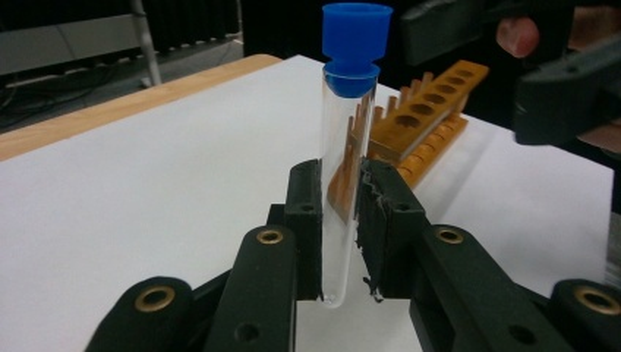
[request] What distance is the wooden rack at pixel 431,110 from the camera at?
(A) 7.2 cm
(B) 11.3 cm
(C) 28.2 cm
(D) 17.9 cm
[reply] (C)
[request] Where along the depth axis is the surface at 404,150, counting from the camera?
(A) 23.0 cm
(B) 2.9 cm
(C) 11.6 cm
(D) 5.8 cm
[reply] (A)
[request] Which is at a greater distance from the camera, the surface at 513,207 or the surface at 293,97?
(A) the surface at 293,97
(B) the surface at 513,207
[reply] (A)
[request] Has the surface at 62,47 got more than 300 cm of space between it and the camera?
(A) No
(B) Yes
[reply] (A)
[request] Which is nearer in depth, the surface at 218,56 or the surface at 123,25?
(A) the surface at 218,56
(B) the surface at 123,25
[reply] (B)
[request] Where along the depth axis is the surface at 372,310, counting from the camera?
(A) 7.5 cm
(B) 39.0 cm
(C) 13.0 cm
(D) 22.5 cm
[reply] (D)
